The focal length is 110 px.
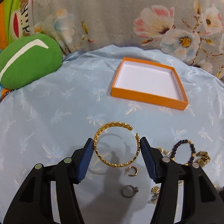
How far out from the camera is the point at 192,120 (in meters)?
0.218

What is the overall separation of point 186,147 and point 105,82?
277 mm

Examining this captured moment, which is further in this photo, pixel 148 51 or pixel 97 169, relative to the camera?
pixel 148 51

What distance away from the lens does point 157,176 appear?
6.1 cm

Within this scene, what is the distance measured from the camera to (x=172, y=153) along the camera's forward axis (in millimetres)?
159

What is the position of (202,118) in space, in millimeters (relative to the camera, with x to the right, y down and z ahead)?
(258, 20, 222)

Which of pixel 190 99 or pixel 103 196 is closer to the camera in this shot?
pixel 103 196

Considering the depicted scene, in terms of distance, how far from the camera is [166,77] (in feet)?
1.159

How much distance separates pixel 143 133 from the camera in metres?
0.195

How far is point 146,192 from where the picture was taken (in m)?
0.118

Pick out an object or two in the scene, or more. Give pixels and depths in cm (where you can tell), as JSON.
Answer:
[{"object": "ring", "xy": [129, 190]}, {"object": "blue palm-print cloth", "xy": [47, 112], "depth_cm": 22.3}, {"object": "empty orange box", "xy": [148, 96], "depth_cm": 24.2}, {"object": "gold hoop earring", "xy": [131, 171]}, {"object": "green cushion", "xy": [28, 60]}, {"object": "gold chain cuff bracelet", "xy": [116, 164]}]

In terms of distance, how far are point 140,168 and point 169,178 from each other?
105 millimetres

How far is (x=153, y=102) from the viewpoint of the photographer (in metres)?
0.249

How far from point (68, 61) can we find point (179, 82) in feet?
1.550

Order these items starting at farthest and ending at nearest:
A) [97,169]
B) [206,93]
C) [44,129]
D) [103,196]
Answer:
1. [206,93]
2. [44,129]
3. [97,169]
4. [103,196]

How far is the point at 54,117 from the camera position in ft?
0.705

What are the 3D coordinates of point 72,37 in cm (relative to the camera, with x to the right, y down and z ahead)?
(-19.2, -35.8, 39.5)

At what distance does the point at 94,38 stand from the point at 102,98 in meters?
0.341
